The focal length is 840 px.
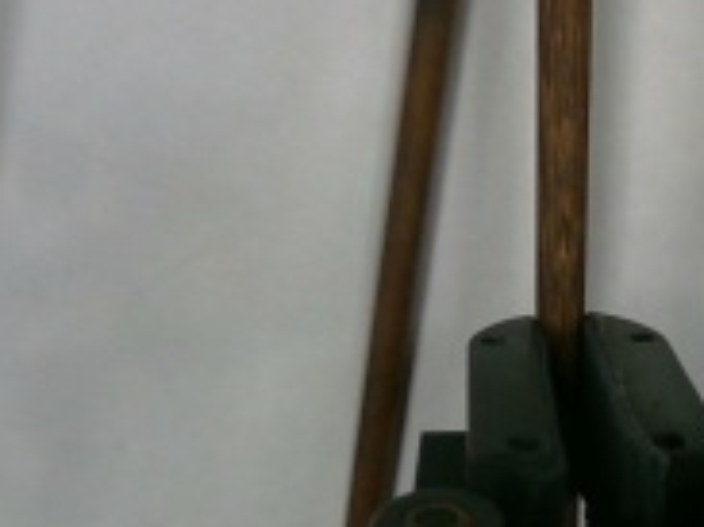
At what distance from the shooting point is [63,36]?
13.3cm

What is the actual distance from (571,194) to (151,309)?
67 mm

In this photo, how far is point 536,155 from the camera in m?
0.108

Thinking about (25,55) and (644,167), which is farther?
(25,55)

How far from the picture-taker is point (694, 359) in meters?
0.112

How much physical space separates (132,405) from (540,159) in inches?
2.92

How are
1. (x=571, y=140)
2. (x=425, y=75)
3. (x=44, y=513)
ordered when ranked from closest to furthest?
1. (x=571, y=140)
2. (x=425, y=75)
3. (x=44, y=513)

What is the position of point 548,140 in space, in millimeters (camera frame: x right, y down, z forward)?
(23, -15, 98)

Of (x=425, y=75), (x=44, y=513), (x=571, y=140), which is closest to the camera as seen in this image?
(x=571, y=140)

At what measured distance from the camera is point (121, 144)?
132 mm

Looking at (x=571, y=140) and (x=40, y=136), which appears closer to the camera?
(x=571, y=140)

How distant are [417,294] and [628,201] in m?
0.033

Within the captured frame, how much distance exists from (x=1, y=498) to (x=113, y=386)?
2.7cm

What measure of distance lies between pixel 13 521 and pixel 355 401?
0.060m

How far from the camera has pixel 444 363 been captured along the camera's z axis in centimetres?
12.2

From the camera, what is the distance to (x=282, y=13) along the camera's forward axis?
124 millimetres

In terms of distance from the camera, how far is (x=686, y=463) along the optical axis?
6.4 centimetres

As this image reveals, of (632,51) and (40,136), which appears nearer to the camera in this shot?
(632,51)

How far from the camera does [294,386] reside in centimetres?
12.8

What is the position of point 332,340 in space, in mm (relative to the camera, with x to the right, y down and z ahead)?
(-2, 12, 126)

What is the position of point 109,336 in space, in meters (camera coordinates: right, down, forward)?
(-0.036, 0.012, 0.135)

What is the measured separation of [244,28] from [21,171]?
41 millimetres

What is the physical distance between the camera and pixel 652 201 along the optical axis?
0.112 m
